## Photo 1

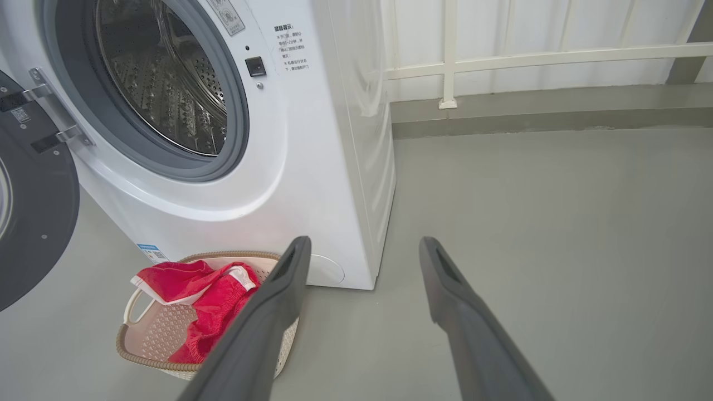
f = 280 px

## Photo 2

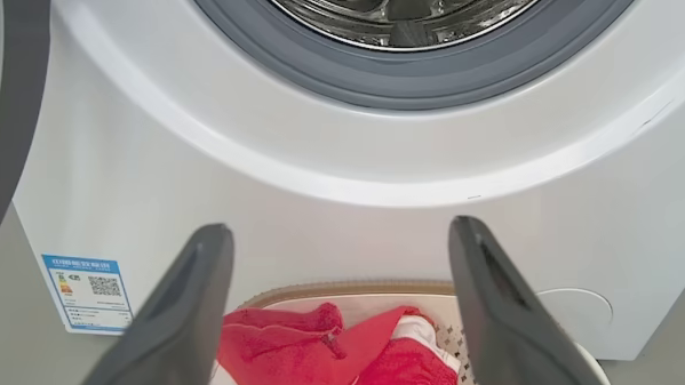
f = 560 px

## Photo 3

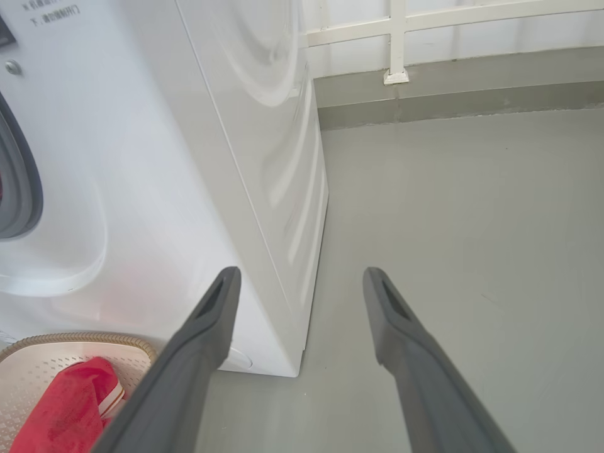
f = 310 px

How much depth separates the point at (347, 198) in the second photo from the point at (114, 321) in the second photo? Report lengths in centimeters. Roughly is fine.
Along the depth axis, the point at (114, 321) in the second photo lies beyond the point at (347, 198) in the second photo by 11 cm.
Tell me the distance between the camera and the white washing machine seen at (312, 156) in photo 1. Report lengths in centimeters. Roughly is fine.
Seen from the camera, the white washing machine seen at (312, 156) in photo 1 lies at a depth of 37 cm.
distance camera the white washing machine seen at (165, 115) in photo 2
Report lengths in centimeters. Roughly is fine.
The camera sees the white washing machine seen at (165, 115) in photo 2 at a depth of 38 cm.
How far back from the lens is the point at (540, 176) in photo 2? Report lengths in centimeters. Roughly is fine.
Looking through the camera, the point at (540, 176) in photo 2 is about 41 cm away.
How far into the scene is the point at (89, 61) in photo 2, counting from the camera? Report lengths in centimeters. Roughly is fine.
The picture puts the point at (89, 61) in photo 2 at a depth of 35 cm.
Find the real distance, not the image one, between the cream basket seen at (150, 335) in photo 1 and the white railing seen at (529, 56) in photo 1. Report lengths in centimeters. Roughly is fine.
The distance of the cream basket seen at (150, 335) in photo 1 from the white railing seen at (529, 56) in photo 1 is about 129 cm.
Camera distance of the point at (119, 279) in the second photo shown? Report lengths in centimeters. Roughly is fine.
The depth of the point at (119, 279) in the second photo shown is 50 cm.
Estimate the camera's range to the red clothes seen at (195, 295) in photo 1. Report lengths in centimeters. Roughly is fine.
The depth at the red clothes seen at (195, 295) in photo 1 is 49 cm.
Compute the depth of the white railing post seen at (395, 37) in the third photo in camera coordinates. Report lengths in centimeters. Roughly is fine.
The camera is separated from the white railing post seen at (395, 37) in the third photo by 80 cm.
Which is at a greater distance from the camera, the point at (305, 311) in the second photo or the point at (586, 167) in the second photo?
When the point at (305, 311) in the second photo and the point at (586, 167) in the second photo are compared by camera distance, the farther is the point at (305, 311) in the second photo.
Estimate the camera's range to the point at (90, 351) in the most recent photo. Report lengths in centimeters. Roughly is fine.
The point at (90, 351) in the most recent photo sits 38 cm from the camera.
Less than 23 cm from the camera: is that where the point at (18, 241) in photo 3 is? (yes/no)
No
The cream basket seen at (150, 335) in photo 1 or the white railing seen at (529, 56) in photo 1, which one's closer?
Measured from the camera, the closer of the white railing seen at (529, 56) in photo 1 and the cream basket seen at (150, 335) in photo 1 is the cream basket.
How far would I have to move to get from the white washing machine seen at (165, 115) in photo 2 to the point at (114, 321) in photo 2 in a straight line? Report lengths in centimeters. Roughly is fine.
From the white washing machine seen at (165, 115) in photo 2 to the point at (114, 321) in photo 2 it is 25 cm.
